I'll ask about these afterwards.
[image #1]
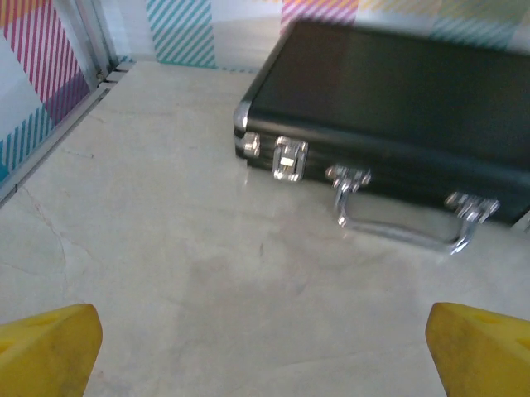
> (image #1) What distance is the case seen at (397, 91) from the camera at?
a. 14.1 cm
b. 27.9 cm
b. 27.9 cm
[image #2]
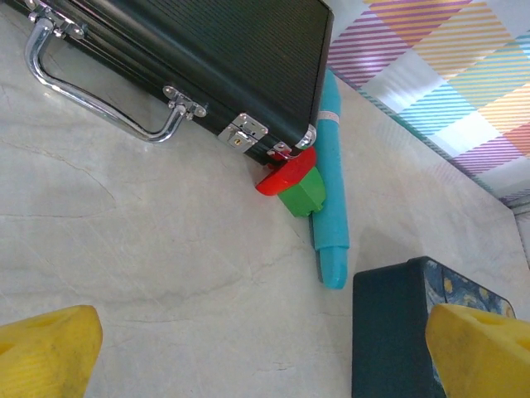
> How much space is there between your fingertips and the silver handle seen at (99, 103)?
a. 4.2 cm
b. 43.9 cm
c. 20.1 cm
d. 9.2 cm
c. 20.1 cm
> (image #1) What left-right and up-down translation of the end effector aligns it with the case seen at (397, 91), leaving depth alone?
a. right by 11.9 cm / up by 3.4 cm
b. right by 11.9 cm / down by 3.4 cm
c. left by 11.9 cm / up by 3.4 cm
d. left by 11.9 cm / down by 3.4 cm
a. right by 11.9 cm / up by 3.4 cm
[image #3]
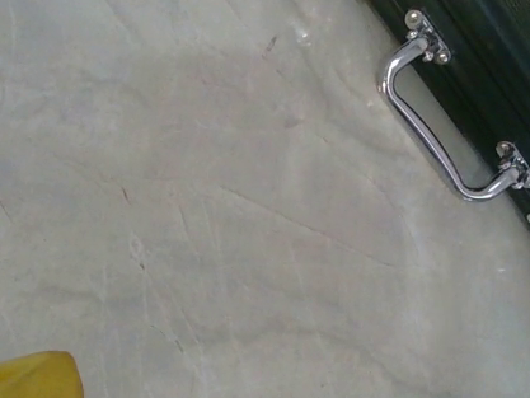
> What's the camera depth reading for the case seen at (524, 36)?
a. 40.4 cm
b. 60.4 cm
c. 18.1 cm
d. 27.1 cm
d. 27.1 cm
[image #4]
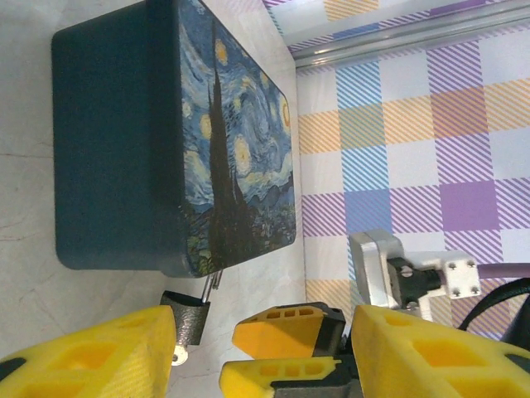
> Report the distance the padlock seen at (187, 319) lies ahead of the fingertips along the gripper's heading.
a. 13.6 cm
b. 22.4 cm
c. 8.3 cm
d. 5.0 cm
c. 8.3 cm
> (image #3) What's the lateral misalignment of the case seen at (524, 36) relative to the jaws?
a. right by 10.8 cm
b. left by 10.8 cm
a. right by 10.8 cm
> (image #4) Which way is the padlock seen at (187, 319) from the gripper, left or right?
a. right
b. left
b. left
